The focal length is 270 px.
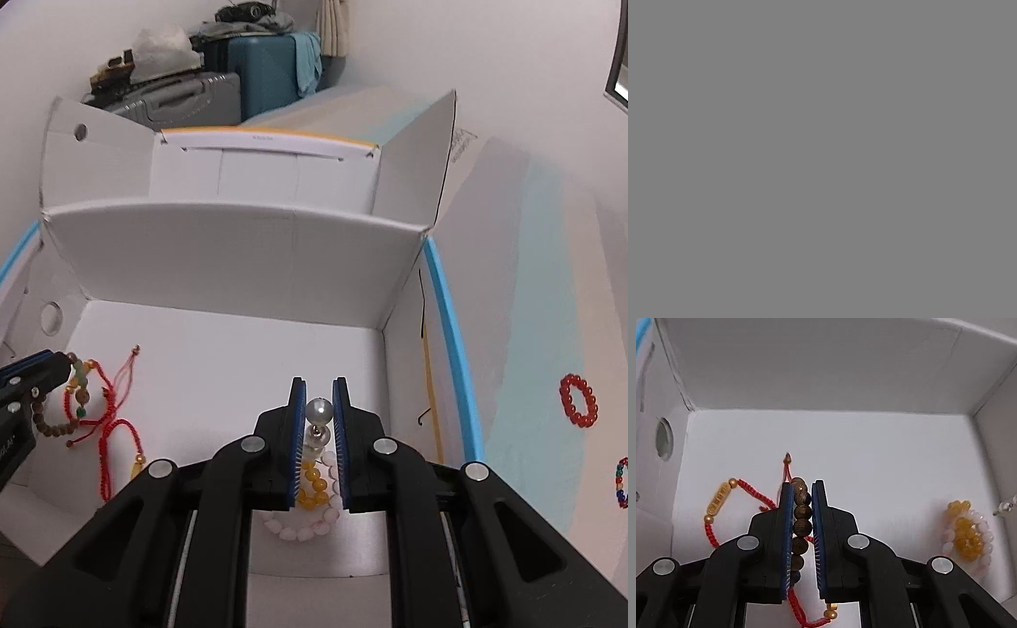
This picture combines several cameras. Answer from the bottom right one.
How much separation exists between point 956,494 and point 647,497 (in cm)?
26.5

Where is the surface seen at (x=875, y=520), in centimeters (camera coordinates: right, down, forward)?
(4.2, 4.1, 22.5)

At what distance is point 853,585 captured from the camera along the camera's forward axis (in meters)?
0.071

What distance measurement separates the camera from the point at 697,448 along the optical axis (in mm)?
221

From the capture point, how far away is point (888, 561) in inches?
2.90

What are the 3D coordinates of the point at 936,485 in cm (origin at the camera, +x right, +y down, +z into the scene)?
(10.7, 1.5, 24.9)

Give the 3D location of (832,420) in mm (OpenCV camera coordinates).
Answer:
(6, -50, 257)

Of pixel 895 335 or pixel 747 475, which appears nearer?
pixel 895 335

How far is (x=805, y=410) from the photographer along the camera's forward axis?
0.837 ft

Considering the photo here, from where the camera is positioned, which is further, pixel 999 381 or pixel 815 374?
pixel 999 381

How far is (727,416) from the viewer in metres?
0.239

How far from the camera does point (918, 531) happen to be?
22.7 centimetres

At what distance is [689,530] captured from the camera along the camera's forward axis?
0.638ft

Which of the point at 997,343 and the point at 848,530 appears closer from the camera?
the point at 848,530

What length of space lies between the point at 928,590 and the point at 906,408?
0.230 meters

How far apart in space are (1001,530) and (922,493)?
0.108 meters

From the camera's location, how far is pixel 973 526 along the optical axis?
0.229 meters

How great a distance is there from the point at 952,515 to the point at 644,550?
0.813 feet

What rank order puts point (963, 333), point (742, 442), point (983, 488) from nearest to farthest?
point (963, 333) → point (742, 442) → point (983, 488)

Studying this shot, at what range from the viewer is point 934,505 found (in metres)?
0.240

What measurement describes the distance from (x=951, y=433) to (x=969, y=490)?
0.222 ft

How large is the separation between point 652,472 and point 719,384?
0.095 m

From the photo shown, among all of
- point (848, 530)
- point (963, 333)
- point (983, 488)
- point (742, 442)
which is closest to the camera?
point (848, 530)
